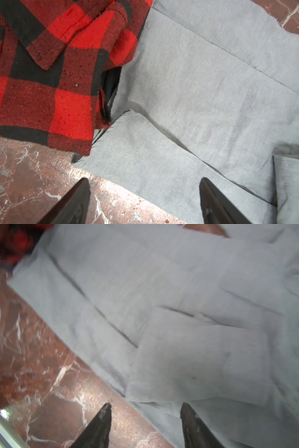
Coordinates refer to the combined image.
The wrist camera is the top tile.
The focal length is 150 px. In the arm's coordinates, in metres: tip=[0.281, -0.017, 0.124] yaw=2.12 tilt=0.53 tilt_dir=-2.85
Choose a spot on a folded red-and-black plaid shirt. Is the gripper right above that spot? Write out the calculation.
Folded red-and-black plaid shirt: pixel (16, 63)
Where the gripper would land: (132, 149)
Gap right in the image ~ -0.098 m
Gap up in the image ~ 0.083 m
Image right, in the arm's axes = (cos(yaw), sin(yaw)) = (cos(2.12), sin(2.12)) = (-0.522, 0.853)
Image up, in the arm's axes = (-sin(yaw), cos(yaw)) = (-0.853, -0.522)
Move = gap right * image right + gap up * image up = -0.098 * (-0.522, 0.853) + 0.083 * (-0.853, -0.522) = (-0.020, -0.127) m
Target = tip + move = (0.281, -0.017) + (-0.020, -0.127) = (0.261, -0.144) m
Distance to move = sqrt((-0.020)**2 + (-0.127)**2) = 0.129 m
Lined up (within 0.02 m)? 0.129 >= 0.02, so no
